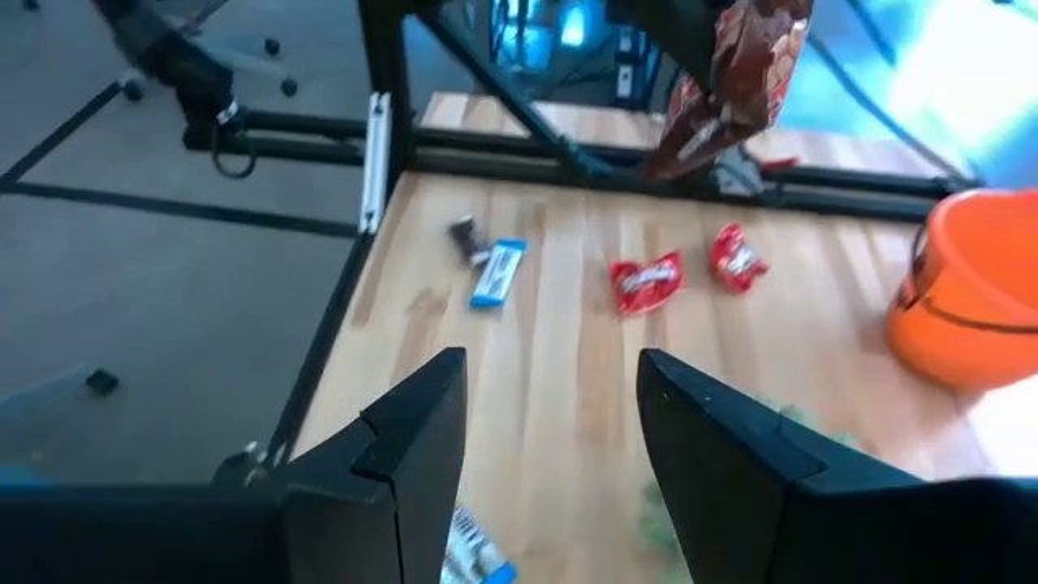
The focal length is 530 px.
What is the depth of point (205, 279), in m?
1.594
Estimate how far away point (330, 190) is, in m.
1.881
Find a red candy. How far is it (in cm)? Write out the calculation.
Pixel: (646, 284)
Edge pixels: (616, 290), (681, 277)
Apparent span = sqrt((681 - 616)**2 + (290 - 277)**2) = 66 px
True span ~ 6.9 cm
Distance = focal length * true span / apparent span = 530 * 6.9 / 66 = 55.4 cm
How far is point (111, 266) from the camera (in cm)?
160.8
